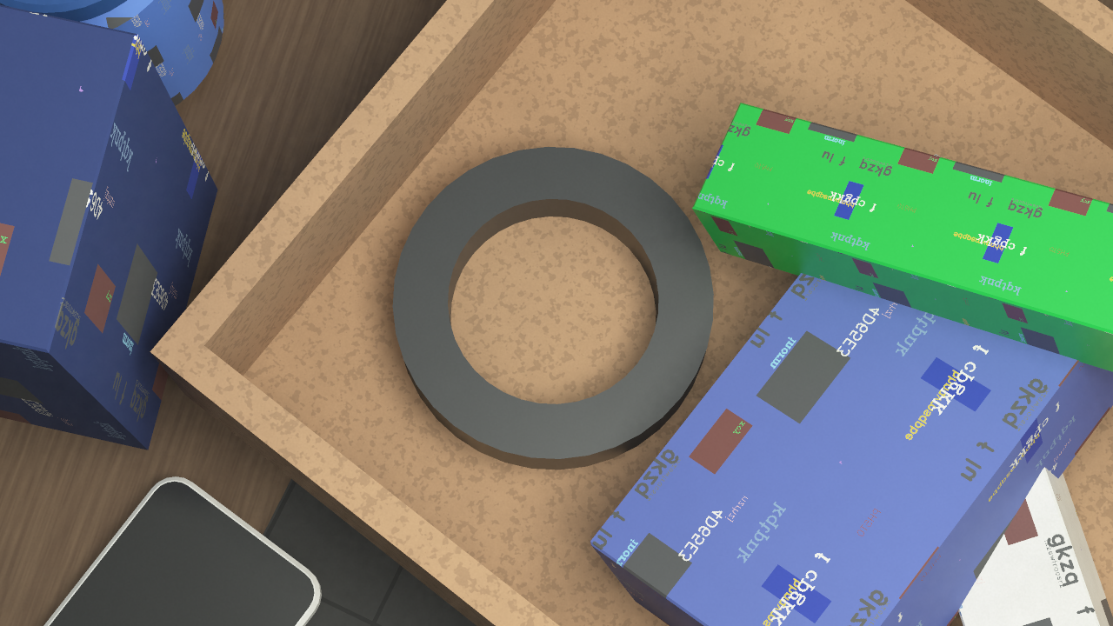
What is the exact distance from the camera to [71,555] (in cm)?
83.9

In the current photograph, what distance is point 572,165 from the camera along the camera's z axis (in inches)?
33.22

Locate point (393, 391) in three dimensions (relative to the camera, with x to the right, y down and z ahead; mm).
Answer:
(-60, 29, 849)

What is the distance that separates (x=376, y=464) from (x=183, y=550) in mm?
76

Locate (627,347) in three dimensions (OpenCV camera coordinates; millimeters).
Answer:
(26, 13, 853)

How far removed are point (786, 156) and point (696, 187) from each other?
0.296 feet

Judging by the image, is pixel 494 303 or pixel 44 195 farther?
pixel 494 303

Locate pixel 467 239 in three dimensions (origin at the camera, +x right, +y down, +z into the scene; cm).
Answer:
(-3.2, -2.7, 83.8)

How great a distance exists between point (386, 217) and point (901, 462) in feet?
0.73

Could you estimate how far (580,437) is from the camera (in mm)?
821

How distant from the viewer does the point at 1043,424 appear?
0.76m

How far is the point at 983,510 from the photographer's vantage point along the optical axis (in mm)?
760

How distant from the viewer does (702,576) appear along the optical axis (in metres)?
0.76

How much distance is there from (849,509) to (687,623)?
0.229 ft

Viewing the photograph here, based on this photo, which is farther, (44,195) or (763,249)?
(763,249)

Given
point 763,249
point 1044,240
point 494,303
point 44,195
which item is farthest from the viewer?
point 494,303

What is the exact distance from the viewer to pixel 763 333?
0.79 metres

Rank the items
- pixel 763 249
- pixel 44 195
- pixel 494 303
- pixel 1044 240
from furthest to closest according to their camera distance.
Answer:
1. pixel 494 303
2. pixel 763 249
3. pixel 1044 240
4. pixel 44 195

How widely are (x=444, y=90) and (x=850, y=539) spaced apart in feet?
0.72

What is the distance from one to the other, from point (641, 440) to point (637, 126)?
0.399 ft

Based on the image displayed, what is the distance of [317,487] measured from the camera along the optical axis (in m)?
0.78

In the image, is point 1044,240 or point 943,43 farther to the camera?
point 943,43

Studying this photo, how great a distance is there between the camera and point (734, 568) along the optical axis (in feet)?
2.50
